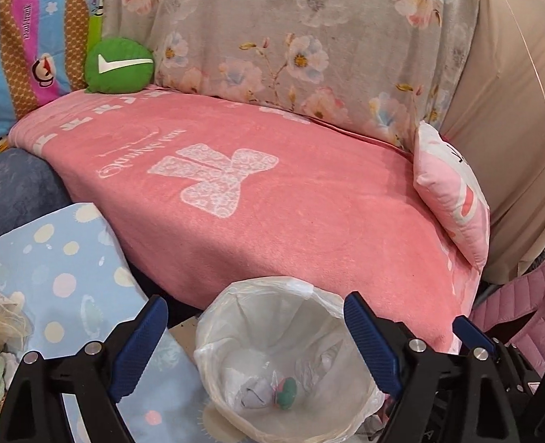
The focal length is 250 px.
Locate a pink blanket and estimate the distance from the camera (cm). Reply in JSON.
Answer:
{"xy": [273, 206], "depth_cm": 47.0}

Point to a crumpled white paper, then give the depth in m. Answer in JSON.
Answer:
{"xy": [253, 394], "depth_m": 0.359}

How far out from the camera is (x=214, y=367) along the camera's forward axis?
26.0cm

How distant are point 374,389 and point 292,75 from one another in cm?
93.1

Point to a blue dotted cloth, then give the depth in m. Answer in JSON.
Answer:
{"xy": [63, 271], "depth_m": 0.295}

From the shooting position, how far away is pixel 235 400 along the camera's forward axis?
0.345m

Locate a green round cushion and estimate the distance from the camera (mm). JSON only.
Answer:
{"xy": [119, 66], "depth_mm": 814}

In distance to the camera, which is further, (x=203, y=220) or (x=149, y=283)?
(x=149, y=283)

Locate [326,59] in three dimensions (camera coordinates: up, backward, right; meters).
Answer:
(0.558, -0.715, 0.196)

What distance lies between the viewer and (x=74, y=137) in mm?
524

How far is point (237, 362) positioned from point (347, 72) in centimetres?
89.7

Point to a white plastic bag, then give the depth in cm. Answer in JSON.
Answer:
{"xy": [330, 421], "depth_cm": 26.6}

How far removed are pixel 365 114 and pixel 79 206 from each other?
0.911m

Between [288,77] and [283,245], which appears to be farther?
[288,77]

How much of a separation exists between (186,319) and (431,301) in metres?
0.529

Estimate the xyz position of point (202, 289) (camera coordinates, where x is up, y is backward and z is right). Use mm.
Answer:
(-129, -452, -132)

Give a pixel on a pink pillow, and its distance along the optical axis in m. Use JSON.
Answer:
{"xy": [452, 194], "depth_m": 0.502}

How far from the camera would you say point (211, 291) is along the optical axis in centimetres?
44.9

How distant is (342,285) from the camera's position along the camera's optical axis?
369mm

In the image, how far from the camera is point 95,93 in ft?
2.682

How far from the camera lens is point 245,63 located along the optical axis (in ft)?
2.687

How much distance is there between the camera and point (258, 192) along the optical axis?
491 mm

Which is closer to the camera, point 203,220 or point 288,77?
point 203,220
